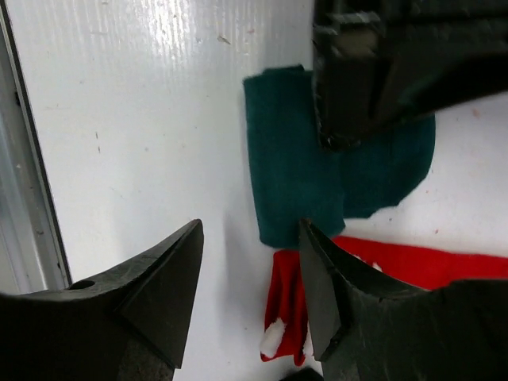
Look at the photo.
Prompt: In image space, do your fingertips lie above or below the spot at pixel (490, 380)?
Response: above

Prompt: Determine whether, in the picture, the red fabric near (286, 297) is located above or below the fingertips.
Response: below

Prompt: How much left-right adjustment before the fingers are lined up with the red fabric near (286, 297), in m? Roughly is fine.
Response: 0.02 right

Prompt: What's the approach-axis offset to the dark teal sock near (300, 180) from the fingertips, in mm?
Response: 22

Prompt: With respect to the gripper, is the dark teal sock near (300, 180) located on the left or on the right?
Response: right

